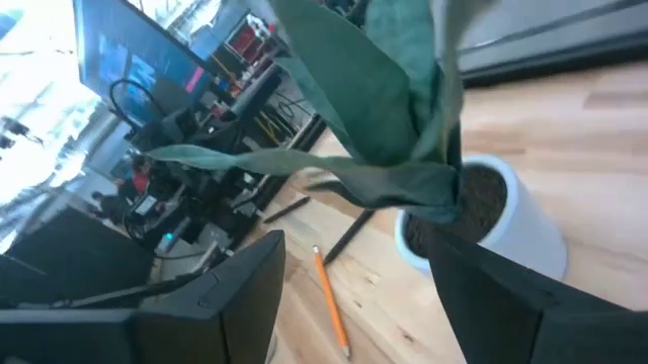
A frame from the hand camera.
The camera depth at the spot at pixel 291,169 is 0.174 m.
From the viewpoint of this photo, the spot at pixel 507,116 is 0.359 m away.
The spot at pixel 274,304 and the spot at pixel 74,301 are 0.759 m apart.
Of the two, the spot at pixel 312,267 and the spot at pixel 578,166, the farther is the spot at pixel 312,267.
In this image, the depth of the spot at pixel 74,301 is roughly 0.642 m.
Of the spot at pixel 274,304 and the spot at pixel 282,302, the camera is farther from the spot at pixel 282,302.
